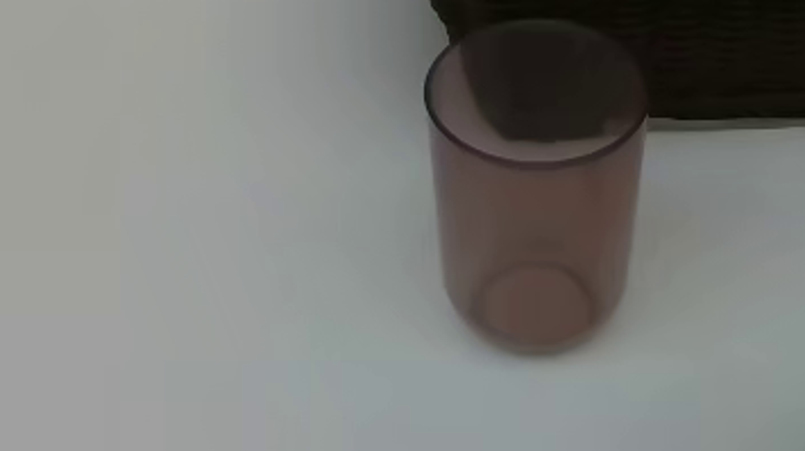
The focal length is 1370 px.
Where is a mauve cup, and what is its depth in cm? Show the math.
Position in the image: (538, 103)
Edge pixels: (536, 21), (536, 352)
Apparent span = 352 − 21 = 331 px
Physical span ≈ 10.9 cm
Depth = focal length × physical span / apparent span = 1370 × 10.9 / 331 = 45.1 cm
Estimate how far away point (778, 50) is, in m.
0.511
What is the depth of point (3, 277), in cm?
48.6
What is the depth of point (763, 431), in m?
0.455
